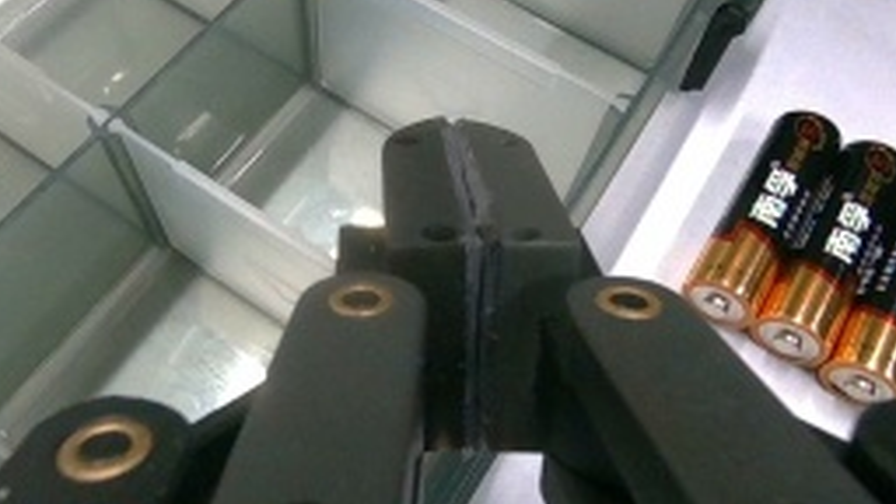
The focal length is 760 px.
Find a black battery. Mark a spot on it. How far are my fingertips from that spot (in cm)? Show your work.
Where the fingertips would meet: at (439, 222), depth ≈ 10.8 cm
Black battery: at (806, 306), depth ≈ 13.9 cm
Ahead = object depth − fingertip depth = 13.9 − 10.8 = 3.1 cm
Right of the fingertips ≈ 6.9 cm
Down from the fingertips ≈ 1.4 cm
Straight-line distance = √(ahead² + right² + down²) = √(3.1² + 6.9² + 1.4²) = 7.7 cm
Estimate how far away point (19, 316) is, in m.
0.12
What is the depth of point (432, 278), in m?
0.08
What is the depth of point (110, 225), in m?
0.13
